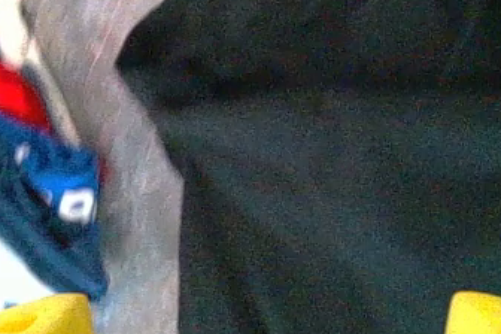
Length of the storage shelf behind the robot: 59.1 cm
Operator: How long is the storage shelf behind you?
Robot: 59.1 cm
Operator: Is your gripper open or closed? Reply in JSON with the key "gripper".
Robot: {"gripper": "open"}
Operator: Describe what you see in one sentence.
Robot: A large piece of black fabric lies on a greyish surface, with some blue, red and white cloth at the left and two yellow gripper tips at the bottom corners.
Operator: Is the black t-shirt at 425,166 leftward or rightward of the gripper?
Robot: right
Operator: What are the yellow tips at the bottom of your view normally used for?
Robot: Gripping and picking up things
